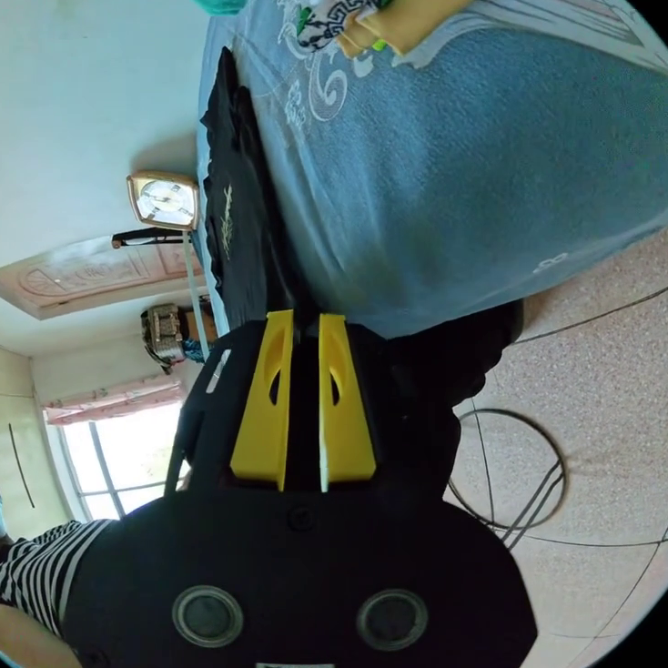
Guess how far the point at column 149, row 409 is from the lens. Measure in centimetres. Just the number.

301

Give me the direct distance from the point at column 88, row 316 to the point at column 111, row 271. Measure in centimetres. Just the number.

94

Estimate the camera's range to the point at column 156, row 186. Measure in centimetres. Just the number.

101

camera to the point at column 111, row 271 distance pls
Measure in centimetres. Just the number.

176

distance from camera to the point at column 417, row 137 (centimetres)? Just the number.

9

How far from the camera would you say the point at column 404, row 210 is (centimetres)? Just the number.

12

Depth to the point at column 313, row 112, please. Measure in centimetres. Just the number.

16

